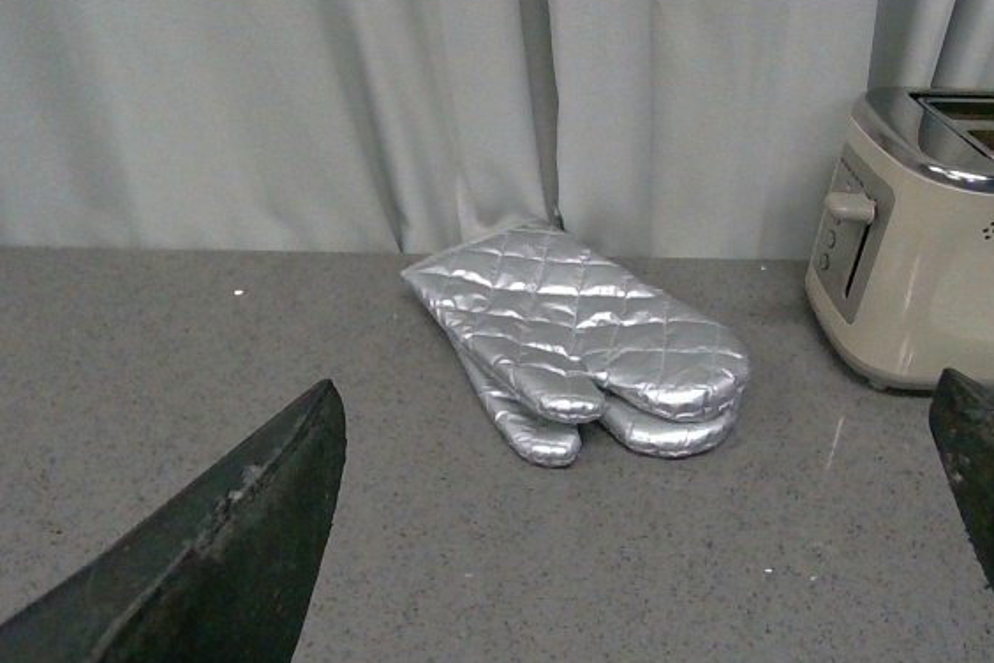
How far are the fingers' ends from the toaster near (970, 256)? 42.5 centimeters
